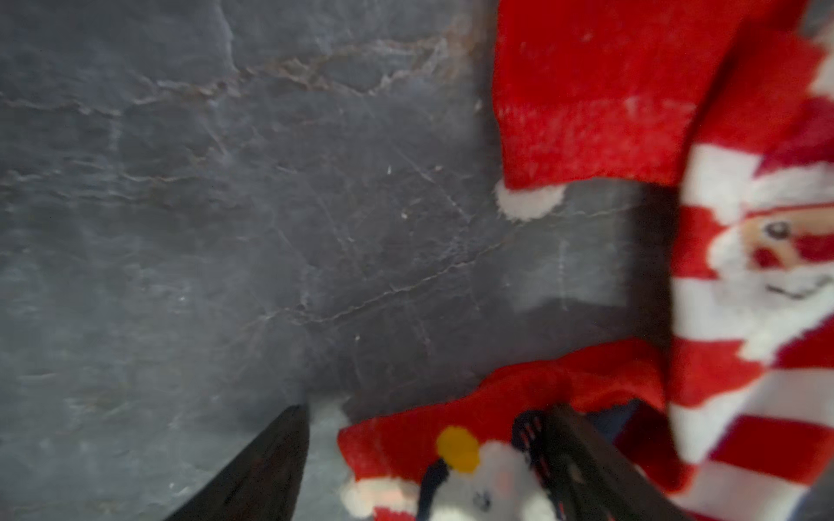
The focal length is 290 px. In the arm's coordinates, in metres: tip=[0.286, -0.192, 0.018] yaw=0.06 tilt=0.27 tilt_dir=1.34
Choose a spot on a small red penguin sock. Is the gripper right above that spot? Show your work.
Small red penguin sock: pixel (455, 451)
Going straight down, the gripper lands at: (420, 422)
Offset right in the image ≈ 0.009 m
Offset up in the image ≈ 0.001 m
Image right, in the arm's axes = (cos(yaw), sin(yaw)) = (cos(0.06), sin(0.06)) = (0.998, 0.060)
Image up, in the arm's axes = (-sin(yaw), cos(yaw)) = (-0.060, 0.998)
Move = offset right × image right + offset up × image up = 0.009 × (0.998, 0.060) + 0.001 × (-0.060, 0.998) = (0.009, 0.002) m
Goal = tip + move = (0.286, -0.192) + (0.009, 0.002) = (0.295, -0.190) m
Length of the move = √(0.009² + 0.002²) = 0.009 m
Lined up (within 0.02 m)? 0.009 < 0.02, so yes
